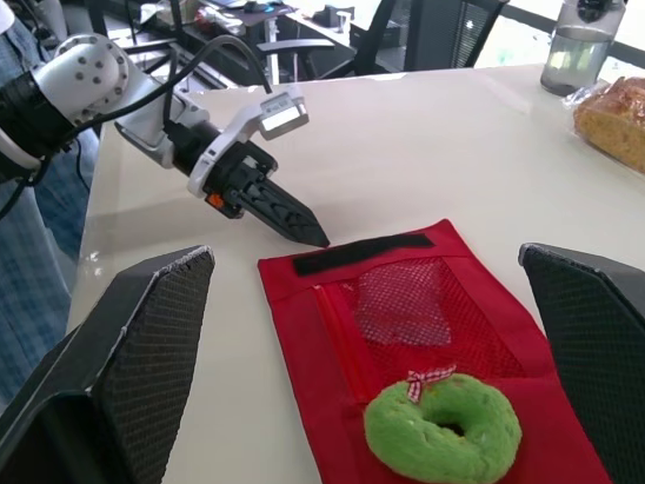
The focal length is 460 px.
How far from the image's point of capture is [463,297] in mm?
351

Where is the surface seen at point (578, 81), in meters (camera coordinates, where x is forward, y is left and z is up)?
(0.677, -0.382, 0.239)

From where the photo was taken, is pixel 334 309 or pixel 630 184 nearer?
pixel 334 309

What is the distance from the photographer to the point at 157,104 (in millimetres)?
376

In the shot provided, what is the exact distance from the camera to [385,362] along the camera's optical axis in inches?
12.07

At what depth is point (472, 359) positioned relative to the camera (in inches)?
12.08

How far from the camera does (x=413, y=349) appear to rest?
315mm

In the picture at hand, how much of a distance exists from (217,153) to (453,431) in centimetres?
26.7

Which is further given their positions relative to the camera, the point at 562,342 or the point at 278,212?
the point at 278,212

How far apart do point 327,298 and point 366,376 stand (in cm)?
7.3

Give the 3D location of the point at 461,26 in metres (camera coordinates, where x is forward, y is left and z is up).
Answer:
(1.064, -0.327, 0.506)

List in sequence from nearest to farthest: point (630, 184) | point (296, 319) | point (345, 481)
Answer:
point (345, 481) < point (296, 319) < point (630, 184)

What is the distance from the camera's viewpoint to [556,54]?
68.5 cm

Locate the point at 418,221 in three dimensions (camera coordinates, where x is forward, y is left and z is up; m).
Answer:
(0.433, -0.090, 0.019)

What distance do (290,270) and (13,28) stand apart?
2.091 feet

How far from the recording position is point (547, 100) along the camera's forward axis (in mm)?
692

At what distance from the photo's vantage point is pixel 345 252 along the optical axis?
0.398 metres

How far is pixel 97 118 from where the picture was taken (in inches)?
14.54

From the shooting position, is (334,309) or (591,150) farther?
(591,150)

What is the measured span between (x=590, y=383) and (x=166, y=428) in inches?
2.78

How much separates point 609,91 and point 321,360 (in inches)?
19.64

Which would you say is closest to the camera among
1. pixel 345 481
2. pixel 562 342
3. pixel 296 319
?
pixel 562 342

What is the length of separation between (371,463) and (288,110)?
0.272 metres
